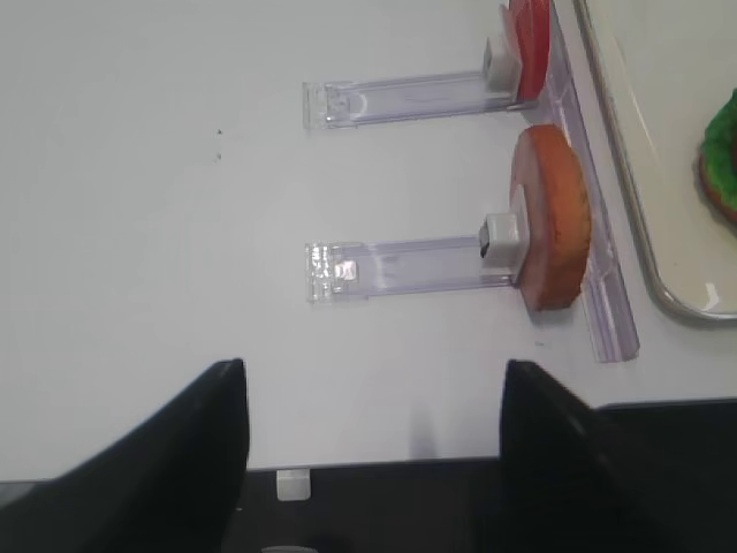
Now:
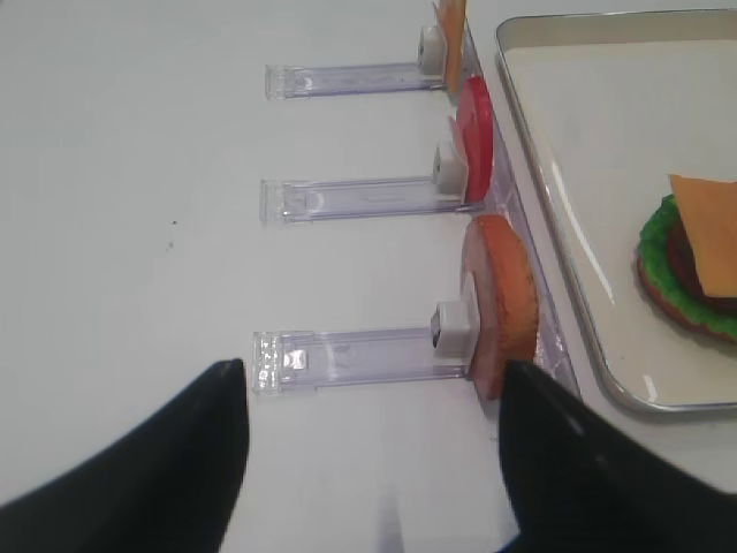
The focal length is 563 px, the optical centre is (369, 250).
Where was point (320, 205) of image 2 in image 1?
[364, 108]
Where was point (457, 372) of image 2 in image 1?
[505, 281]
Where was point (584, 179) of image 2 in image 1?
[649, 67]
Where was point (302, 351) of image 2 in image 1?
[352, 263]
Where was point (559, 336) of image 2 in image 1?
[610, 243]
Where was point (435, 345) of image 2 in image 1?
[484, 255]
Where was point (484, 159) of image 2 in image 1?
[539, 56]
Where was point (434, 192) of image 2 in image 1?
[484, 90]
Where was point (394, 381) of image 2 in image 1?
[442, 290]
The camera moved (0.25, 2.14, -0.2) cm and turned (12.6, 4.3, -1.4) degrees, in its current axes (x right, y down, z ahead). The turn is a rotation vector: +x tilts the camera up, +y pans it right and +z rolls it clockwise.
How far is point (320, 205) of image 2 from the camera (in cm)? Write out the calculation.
Same point in image 1: (364, 108)
Lens distortion: small
With the camera's turn undone = (364, 108) rotated by (-12.6, -4.3, 1.4) degrees = (324, 234)
Shift in y = 234 - 205 = 29 px
Pixels from centre = 234 - 250 = -16 px
Depth = (focal length · move down - pixels from centre · move ahead) / shift = (563 · 2.14 - (-16) · (-0.2)) / 29 = (1204.82 - 3.2) / 29 = 1201.62 / 29 = 41.4 cm
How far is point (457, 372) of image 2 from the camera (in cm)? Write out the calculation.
Same point in image 1: (505, 281)
Lens distortion: small
With the camera's turn undone = (505, 281) rotated by (-12.6, -4.3, 1.4) degrees = (463, 410)
Shift in y = 410 - 372 = 38 px
Pixels from centre = 410 - 250 = 160 px
Depth = (focal length · move down - pixels from centre · move ahead) / shift = (563 · 2.14 - 160 · (-0.2)) / 38 = (1204.82 - (-32)) / 38 = 1236.82 / 38 = 32.5 cm
